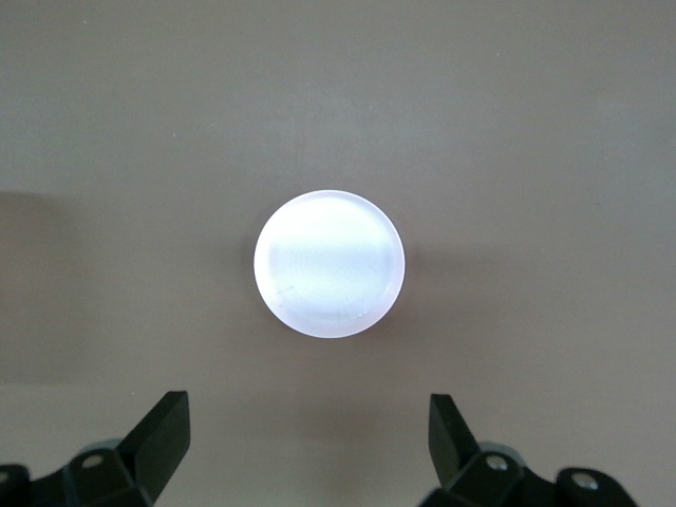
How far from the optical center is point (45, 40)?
0.483m

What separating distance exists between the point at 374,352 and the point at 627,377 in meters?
0.343

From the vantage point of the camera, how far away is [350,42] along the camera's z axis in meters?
0.480

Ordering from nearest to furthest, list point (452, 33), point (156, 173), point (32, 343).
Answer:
point (452, 33) < point (156, 173) < point (32, 343)

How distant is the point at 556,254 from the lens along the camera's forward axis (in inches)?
20.37

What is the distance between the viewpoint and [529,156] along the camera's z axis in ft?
1.636

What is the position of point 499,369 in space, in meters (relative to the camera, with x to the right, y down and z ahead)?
(0.212, 0.152, 0.544)

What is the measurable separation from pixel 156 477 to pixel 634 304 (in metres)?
0.596

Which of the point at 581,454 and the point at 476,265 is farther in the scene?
the point at 581,454

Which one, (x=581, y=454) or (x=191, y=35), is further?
(x=581, y=454)

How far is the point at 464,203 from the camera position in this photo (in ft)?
1.670

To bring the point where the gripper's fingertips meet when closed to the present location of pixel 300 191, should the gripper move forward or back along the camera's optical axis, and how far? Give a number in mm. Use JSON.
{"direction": "forward", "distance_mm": 346}

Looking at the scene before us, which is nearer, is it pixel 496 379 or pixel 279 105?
pixel 279 105

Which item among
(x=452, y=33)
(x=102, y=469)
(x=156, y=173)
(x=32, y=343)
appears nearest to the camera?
(x=102, y=469)

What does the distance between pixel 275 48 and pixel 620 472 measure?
2.385 feet

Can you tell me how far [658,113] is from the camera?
488mm

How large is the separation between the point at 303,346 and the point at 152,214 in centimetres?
25.8

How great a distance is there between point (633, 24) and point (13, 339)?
2.864ft

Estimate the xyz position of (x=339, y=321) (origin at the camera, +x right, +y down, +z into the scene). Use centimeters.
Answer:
(-0.1, 8.6, 52.9)

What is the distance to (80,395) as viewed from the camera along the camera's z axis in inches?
21.94

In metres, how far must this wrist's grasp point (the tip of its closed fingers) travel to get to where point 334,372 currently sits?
0.396

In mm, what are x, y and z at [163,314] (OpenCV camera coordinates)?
(-234, 78, 537)

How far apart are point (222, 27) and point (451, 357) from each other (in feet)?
1.640

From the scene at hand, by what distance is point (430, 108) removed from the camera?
49.1cm

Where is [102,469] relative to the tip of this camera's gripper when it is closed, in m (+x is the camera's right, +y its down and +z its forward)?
(-0.049, -0.005, -0.061)

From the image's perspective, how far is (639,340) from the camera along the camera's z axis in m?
0.535

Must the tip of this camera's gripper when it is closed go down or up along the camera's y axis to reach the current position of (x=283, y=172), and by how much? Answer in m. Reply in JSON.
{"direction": "up", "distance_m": 0.162}
